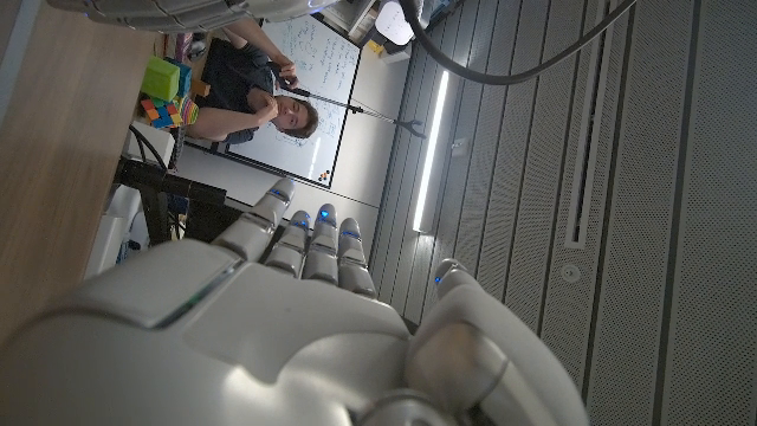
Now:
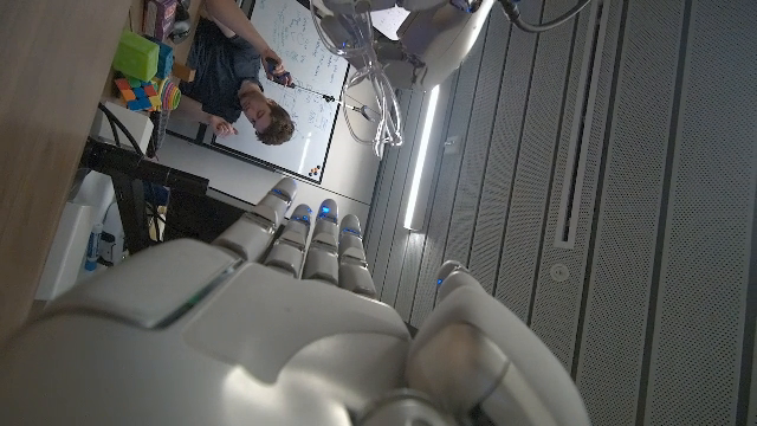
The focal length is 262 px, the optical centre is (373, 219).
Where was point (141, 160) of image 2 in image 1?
[166, 174]
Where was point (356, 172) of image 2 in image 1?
[365, 175]
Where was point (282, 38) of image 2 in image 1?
[290, 48]
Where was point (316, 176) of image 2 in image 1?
[326, 181]
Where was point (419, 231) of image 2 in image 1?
[428, 233]
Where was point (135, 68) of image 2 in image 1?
[159, 89]
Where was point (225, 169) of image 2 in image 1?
[237, 177]
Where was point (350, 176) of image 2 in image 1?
[359, 180]
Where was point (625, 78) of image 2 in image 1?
[634, 75]
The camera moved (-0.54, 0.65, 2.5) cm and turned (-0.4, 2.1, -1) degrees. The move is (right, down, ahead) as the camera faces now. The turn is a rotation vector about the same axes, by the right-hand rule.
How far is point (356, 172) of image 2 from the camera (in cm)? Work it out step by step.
In image 1: (365, 175)
Lens distortion: small
Without the rotation = (365, 175) rotated by (0.4, -2.1, 1) degrees = (356, 173)
Shift in y = 173 - 172 = 1 px, too small to triangulate
Depth ≈ 259.2 cm
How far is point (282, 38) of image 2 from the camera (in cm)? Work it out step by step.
In image 1: (290, 48)
Lens distortion: small, but non-square pixels can throw off triangulation
Depth ≈ 194.3 cm
